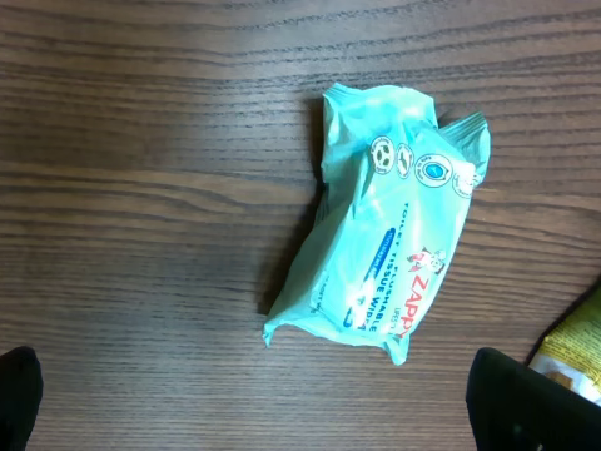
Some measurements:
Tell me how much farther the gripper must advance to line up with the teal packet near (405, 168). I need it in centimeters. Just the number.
8
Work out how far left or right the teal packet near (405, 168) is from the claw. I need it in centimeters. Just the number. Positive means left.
-6
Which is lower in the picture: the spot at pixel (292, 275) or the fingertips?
the fingertips
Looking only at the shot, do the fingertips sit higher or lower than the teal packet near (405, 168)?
lower
